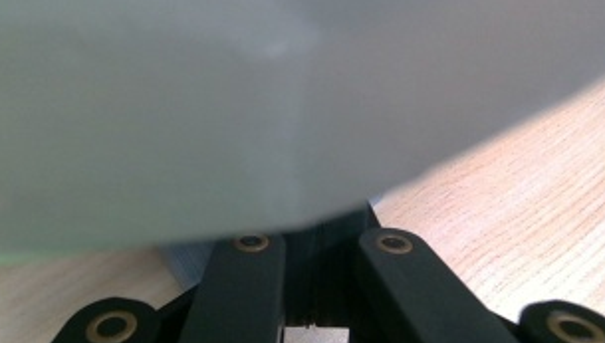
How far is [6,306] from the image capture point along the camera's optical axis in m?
0.099

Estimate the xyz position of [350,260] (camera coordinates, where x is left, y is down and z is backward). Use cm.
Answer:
(-0.9, 1.7, -8.2)

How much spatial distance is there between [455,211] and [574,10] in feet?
0.442

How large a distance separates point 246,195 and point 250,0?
0.080 meters

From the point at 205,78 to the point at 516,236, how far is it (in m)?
0.109

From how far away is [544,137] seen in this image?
168mm

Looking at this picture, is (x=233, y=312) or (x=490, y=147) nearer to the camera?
(x=233, y=312)

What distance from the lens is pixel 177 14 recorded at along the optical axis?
138mm

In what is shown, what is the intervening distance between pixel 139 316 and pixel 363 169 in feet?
0.275

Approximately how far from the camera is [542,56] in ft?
0.633

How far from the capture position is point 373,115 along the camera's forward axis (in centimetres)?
14.5

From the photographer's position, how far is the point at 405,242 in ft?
0.255

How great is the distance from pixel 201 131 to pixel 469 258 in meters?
0.087

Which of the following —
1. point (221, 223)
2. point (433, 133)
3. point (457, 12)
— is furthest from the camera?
point (457, 12)

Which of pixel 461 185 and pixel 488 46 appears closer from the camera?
pixel 461 185

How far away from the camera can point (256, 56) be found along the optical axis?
14.0 cm

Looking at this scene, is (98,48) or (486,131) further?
(486,131)

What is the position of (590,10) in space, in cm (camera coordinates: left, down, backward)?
(-13.5, -7.6, -21.2)

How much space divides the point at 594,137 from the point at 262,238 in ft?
0.503

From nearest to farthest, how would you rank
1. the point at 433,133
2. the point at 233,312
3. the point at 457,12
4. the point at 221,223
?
the point at 233,312
the point at 221,223
the point at 433,133
the point at 457,12

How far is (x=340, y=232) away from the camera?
0.274ft

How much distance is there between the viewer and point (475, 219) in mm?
142

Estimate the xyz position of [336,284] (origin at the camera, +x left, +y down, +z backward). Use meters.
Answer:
(-0.006, 0.021, -0.082)
